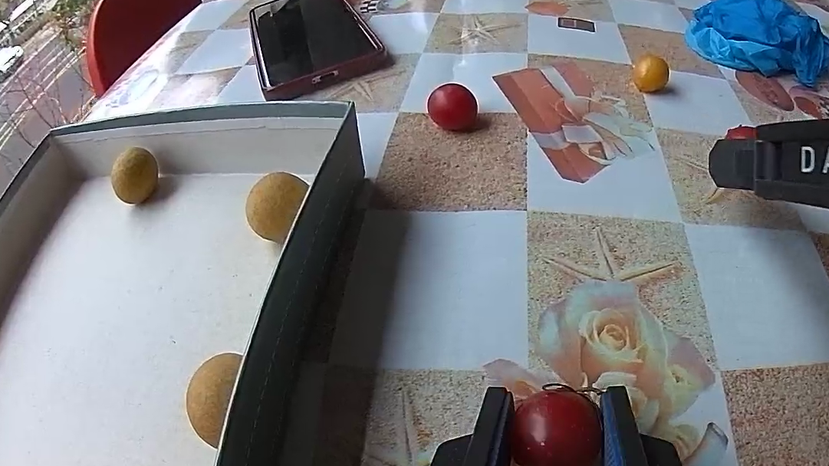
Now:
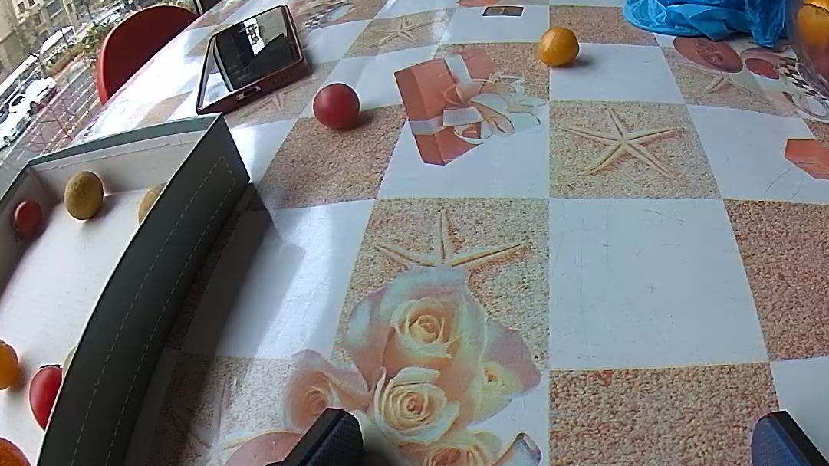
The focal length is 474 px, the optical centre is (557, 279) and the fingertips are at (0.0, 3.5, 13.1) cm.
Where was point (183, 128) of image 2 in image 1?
[281, 111]
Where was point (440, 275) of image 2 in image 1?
[613, 288]
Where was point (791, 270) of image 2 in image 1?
out of view
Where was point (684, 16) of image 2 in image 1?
[744, 52]
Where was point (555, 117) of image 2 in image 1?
[664, 145]
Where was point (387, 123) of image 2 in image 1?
[508, 131]
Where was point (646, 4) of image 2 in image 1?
[708, 35]
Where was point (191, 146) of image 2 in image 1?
[316, 132]
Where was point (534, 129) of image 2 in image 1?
[650, 155]
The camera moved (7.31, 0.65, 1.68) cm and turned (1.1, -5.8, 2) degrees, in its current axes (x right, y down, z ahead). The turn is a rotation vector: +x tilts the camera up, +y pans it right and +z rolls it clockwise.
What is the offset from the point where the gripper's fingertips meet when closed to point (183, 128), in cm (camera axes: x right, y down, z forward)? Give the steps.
In image 1: (281, 111)
Lens distortion: too large to triangulate
Depth ≈ 15.1 cm
Right of the camera ≈ -16.3 cm
Down from the camera ≈ -6.6 cm
Offset = (right, down, depth) − fingertips = (-16.3, -6.6, 15.1) − (0.0, 3.5, 13.1) = (-16.3, -10.1, 2.0) cm
Is that point where the fingertips would close? no
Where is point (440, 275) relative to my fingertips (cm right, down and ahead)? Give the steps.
In image 1: (613, 288)
Lens distortion: small
Without the rotation = (613, 288) rotated by (-1.1, 5.8, -2) degrees = (663, 295)
Disparity in x = 663 − 440 = 223 px
Pixels from centre = 663 − 557 = 106 px
Depth = (focal length × move right − pixels from centre × move ahead) ÷ disparity = (474 × 7.31 − 106 × 1.68) ÷ 223 = (3464.94 − 178.08) ÷ 223 = 3286.86 ÷ 223 = 14.7 cm
Right of the camera = (x − centre x) × depth ÷ focal length = (440 − 557) × 14.7 ÷ 474 = -3.6 cm
Down from the camera = (y − centre y) × depth ÷ focal length = (275 − 279) × 14.7 ÷ 474 = -0.1 cm
Offset = (right, down, depth) − fingertips = (-3.6, -0.1, 14.7) − (0.0, 3.5, 13.1) = (-3.6, -3.6, 1.6) cm
Is that point where the fingertips would close? no
